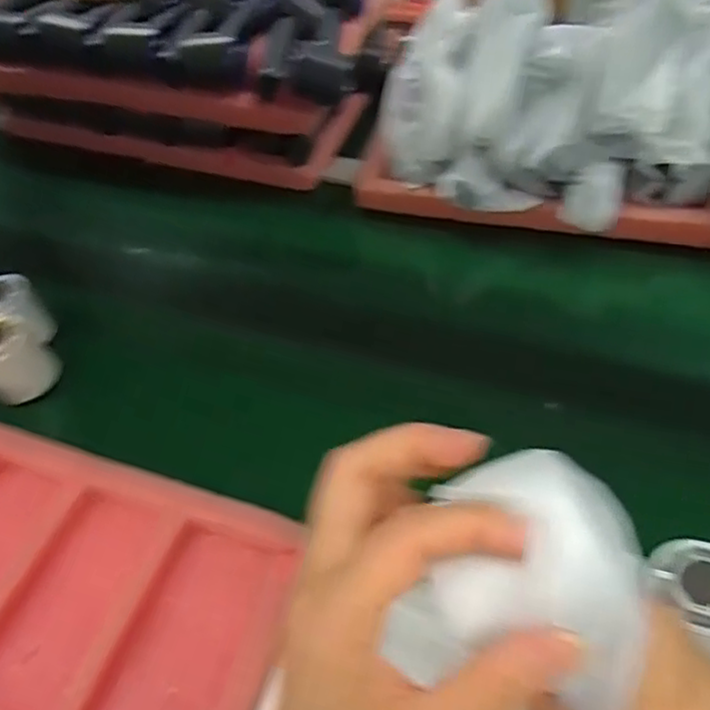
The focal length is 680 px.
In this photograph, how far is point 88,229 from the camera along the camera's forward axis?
88.4 centimetres

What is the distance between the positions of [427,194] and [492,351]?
261mm

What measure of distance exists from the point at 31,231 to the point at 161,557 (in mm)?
585

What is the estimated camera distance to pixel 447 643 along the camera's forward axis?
227 mm

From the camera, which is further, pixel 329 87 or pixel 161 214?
pixel 161 214

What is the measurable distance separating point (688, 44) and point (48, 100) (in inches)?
27.46

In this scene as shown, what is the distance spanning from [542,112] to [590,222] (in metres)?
0.120

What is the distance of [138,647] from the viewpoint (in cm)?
41.7

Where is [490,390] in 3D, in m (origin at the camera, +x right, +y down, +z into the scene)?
(0.170, 0.043, 0.872)

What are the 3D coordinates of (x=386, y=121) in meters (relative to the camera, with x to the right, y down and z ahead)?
(0.034, -0.256, 0.738)

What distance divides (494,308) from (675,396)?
0.791ft

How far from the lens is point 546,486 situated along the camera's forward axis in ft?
0.733

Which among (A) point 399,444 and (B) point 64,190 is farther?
(B) point 64,190

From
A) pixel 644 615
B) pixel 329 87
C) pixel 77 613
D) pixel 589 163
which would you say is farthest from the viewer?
pixel 329 87

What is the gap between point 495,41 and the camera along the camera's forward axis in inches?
25.10

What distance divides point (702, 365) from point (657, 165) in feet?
0.892

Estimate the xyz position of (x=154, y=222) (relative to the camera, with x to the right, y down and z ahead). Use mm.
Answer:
(-279, -184, 928)

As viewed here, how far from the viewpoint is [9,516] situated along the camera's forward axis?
0.461 m

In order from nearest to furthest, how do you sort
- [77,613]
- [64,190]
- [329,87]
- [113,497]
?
[77,613], [113,497], [329,87], [64,190]

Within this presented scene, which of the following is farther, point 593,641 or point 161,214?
point 161,214

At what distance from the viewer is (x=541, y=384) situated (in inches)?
33.72

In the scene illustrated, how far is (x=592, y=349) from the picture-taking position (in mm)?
827

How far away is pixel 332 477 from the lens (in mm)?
244
